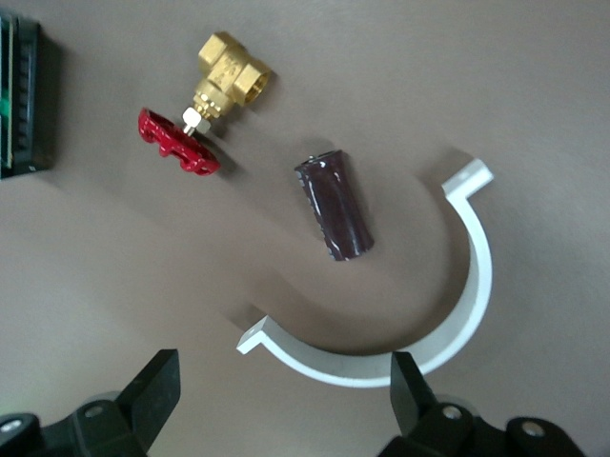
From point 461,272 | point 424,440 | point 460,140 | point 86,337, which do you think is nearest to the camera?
point 424,440

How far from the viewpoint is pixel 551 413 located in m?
0.264

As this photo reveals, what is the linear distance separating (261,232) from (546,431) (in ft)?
0.634

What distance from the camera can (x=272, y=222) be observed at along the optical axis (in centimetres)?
25.2

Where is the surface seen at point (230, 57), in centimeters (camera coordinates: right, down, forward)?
(-4.2, -9.5, 20.0)

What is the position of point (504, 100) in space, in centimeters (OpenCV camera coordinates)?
(10.8, -7.3, 20.2)

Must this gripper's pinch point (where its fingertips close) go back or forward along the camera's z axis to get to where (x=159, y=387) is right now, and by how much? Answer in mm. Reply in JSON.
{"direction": "back", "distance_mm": 32}

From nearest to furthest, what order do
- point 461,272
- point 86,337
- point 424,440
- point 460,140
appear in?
point 424,440, point 460,140, point 461,272, point 86,337

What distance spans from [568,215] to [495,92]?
8.5 centimetres

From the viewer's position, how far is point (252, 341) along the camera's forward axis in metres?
0.257

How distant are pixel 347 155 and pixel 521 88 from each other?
101mm

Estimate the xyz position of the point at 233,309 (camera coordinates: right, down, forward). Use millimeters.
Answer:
(-56, 59, 281)

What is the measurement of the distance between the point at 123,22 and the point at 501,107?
0.750 feet

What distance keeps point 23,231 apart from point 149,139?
0.570 feet

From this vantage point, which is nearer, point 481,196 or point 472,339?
point 481,196

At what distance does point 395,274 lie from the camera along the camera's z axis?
0.816 feet

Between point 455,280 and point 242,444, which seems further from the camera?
point 242,444

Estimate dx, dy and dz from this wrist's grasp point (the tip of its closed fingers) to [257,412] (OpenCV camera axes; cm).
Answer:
(-3.2, 9.1, 14.9)

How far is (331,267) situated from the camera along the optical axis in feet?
0.838

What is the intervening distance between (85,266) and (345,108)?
23.5 centimetres

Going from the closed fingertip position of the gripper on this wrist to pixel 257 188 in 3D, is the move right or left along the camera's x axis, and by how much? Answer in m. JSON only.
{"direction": "left", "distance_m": 0.023}

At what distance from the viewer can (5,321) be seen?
32.9cm

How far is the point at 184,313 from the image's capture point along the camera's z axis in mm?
291

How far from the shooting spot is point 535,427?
96mm

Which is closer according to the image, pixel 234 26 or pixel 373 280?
pixel 234 26

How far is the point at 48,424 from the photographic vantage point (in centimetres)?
36.8

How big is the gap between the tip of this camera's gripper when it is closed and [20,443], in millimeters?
95
